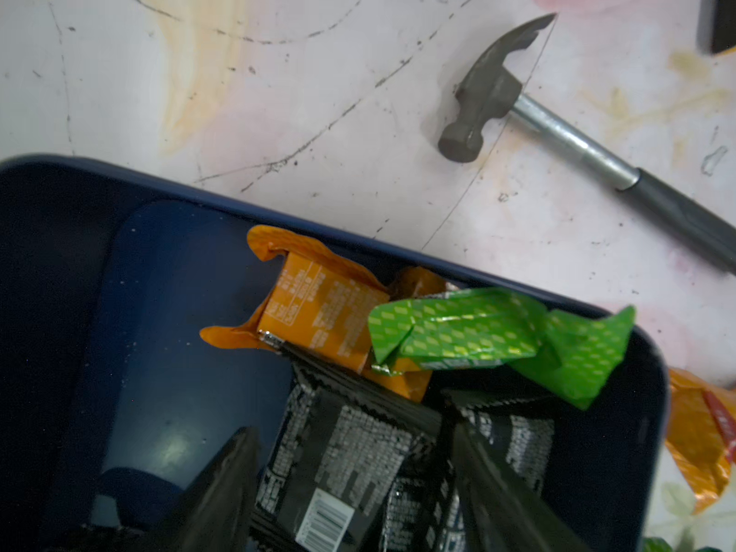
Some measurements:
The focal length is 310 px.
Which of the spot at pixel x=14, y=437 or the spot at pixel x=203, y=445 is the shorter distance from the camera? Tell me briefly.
That would be the spot at pixel x=14, y=437.
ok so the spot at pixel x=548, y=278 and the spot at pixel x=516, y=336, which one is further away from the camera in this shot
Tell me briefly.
That's the spot at pixel x=548, y=278.
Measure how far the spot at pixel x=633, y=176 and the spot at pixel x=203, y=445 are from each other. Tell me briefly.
About 0.215 m, straight-line.
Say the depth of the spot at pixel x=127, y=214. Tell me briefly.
Somewhere near 0.117 m.
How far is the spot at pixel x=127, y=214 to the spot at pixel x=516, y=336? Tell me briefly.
0.147 m or so.
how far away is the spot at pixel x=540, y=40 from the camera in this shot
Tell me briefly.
Close to 0.146 m.
